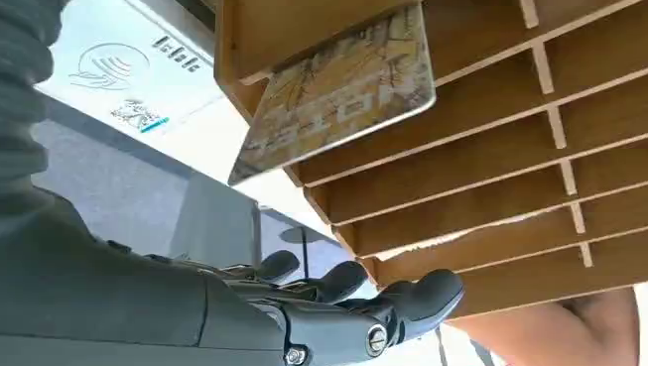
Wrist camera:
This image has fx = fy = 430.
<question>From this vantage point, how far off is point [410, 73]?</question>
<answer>10.7 centimetres</answer>
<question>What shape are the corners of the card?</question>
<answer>Rounded</answer>
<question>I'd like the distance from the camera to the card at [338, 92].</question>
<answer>12.1 centimetres</answer>
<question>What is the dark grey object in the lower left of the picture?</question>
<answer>It is a robotic hand with jointed fingers.</answer>
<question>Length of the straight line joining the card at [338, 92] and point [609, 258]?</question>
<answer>18.2 centimetres</answer>
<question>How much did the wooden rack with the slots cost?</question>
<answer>The photo can't show what the wooden rack cost.</answer>
